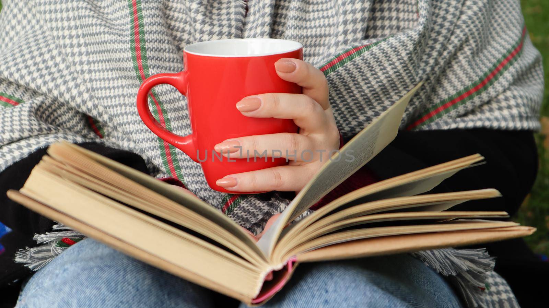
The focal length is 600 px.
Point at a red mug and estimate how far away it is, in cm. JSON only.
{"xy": [219, 99], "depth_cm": 40.5}
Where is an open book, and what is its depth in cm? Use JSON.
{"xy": [277, 253], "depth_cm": 32.7}
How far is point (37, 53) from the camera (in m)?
0.548
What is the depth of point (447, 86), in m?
0.572
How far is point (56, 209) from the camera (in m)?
0.318
